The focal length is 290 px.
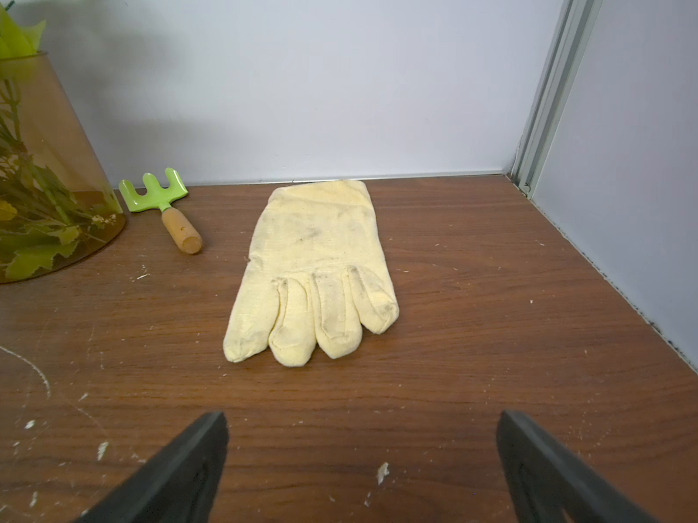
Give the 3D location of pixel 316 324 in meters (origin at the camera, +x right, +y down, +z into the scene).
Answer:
(-0.025, 0.046, 0.230)

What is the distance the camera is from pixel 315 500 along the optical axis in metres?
0.156

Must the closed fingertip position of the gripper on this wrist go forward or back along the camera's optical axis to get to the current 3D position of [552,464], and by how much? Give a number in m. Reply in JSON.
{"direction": "back", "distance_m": 0.020}

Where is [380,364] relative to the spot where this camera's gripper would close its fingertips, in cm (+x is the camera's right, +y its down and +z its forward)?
(1.9, 1.9, 12.2)

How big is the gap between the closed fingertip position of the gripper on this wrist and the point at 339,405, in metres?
0.107

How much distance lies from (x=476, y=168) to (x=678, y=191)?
24.5 cm

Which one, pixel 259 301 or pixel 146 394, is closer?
pixel 146 394

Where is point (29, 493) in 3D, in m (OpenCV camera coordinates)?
(-0.179, 0.121, 0.163)

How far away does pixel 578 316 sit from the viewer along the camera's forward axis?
9.71 inches

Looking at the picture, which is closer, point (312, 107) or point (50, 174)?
point (50, 174)

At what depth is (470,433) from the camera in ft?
0.586

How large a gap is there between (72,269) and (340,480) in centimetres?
35.5

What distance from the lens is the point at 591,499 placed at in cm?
6.4

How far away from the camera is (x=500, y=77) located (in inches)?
16.27

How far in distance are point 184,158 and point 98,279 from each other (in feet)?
0.718

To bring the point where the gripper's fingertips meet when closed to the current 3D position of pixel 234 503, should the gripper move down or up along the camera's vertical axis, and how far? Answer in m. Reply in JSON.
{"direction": "down", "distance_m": 0.069}

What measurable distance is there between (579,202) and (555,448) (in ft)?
1.344

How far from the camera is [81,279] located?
308 mm

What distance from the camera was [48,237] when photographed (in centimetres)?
29.4

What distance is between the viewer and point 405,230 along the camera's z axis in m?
0.352

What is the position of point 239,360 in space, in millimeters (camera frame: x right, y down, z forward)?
(-81, 69, 217)

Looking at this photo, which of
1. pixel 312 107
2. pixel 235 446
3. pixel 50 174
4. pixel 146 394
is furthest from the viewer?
pixel 312 107

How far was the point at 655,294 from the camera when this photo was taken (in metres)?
0.292

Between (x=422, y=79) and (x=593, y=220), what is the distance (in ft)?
0.916

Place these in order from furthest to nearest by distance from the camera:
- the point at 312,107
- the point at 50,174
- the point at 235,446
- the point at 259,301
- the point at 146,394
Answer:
the point at 312,107 → the point at 50,174 → the point at 259,301 → the point at 146,394 → the point at 235,446

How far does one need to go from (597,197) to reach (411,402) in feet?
1.142

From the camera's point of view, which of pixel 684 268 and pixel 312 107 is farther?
pixel 312 107
